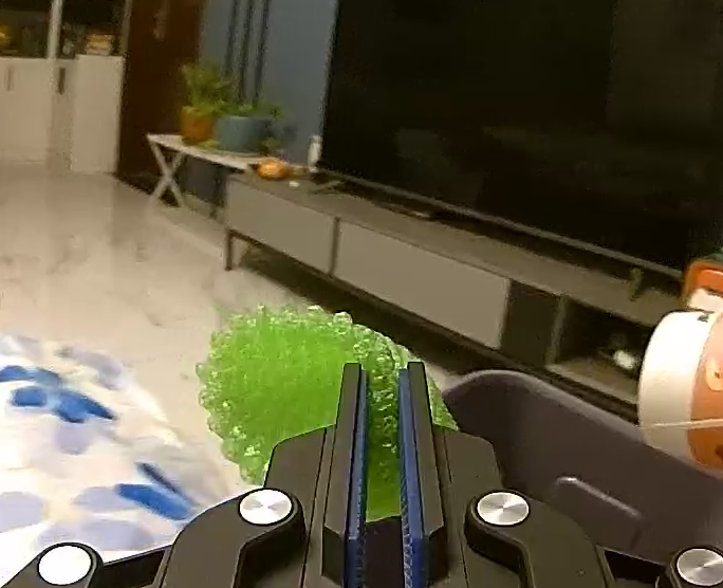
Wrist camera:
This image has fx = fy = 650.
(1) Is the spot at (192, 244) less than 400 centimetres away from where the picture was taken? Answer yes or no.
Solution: Yes.
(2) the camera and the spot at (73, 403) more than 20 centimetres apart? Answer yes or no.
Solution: Yes.
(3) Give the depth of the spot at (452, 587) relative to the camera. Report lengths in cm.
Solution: 7.1
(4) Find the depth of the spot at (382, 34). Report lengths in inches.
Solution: 82.0
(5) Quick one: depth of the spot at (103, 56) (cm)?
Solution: 404.0
